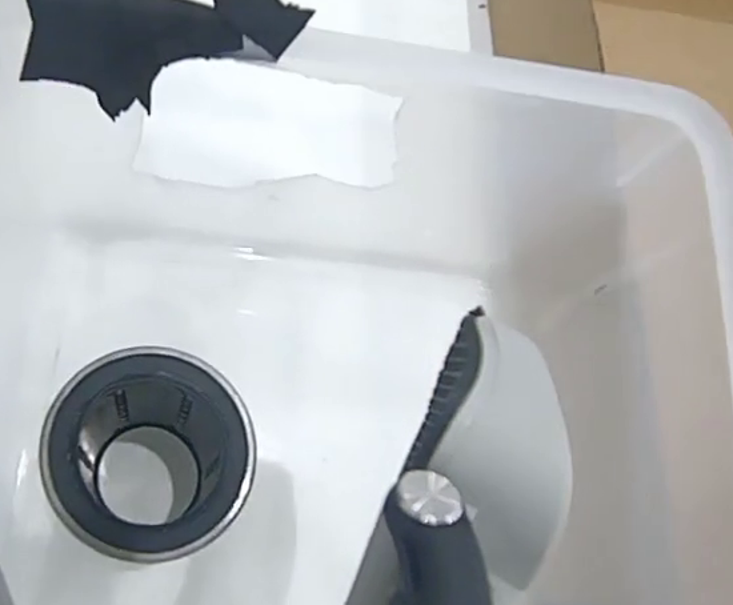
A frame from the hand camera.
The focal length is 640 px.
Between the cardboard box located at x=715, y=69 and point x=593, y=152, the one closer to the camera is point x=593, y=152.
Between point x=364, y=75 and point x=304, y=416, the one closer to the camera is point x=364, y=75.
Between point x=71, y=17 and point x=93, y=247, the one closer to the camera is point x=71, y=17.
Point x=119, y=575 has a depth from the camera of 19 cm.
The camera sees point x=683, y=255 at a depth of 18 cm.
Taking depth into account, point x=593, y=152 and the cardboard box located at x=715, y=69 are 19 cm apart.
